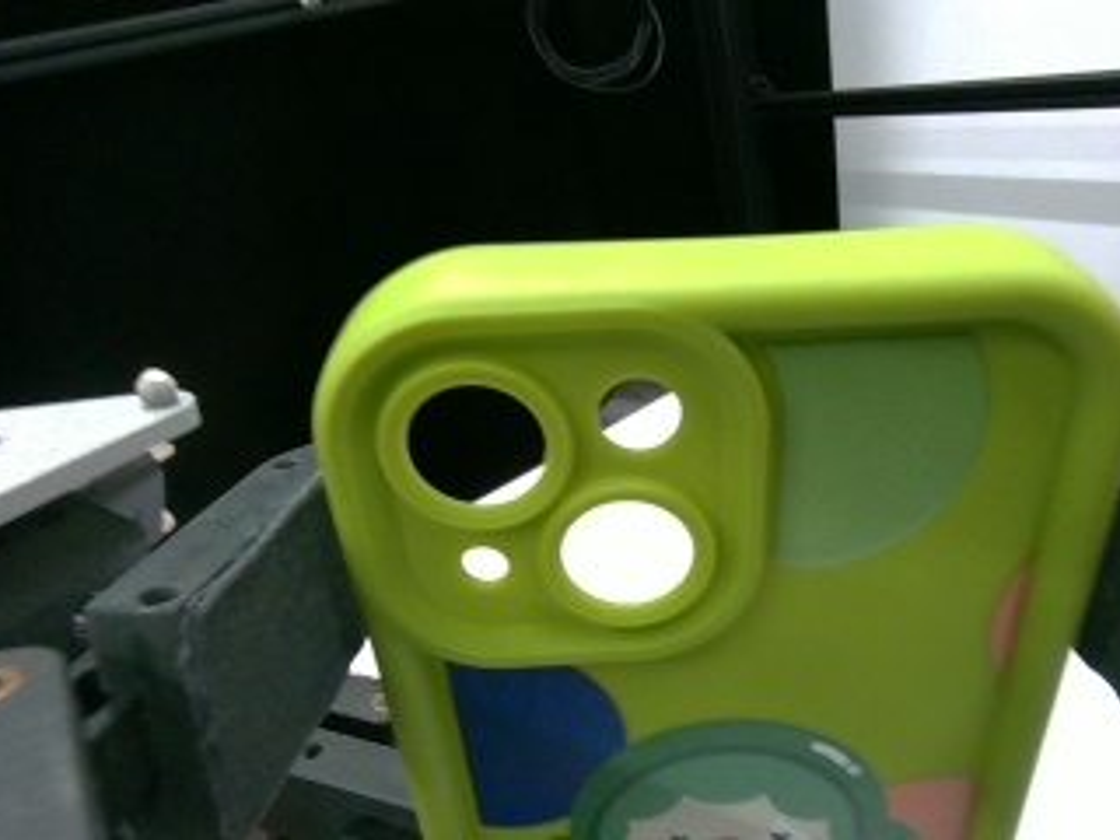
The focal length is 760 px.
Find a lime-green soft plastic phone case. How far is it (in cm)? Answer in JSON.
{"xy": [719, 638], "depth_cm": 7.8}
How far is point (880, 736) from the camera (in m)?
0.086
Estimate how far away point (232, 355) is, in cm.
113.6
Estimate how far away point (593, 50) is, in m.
1.428
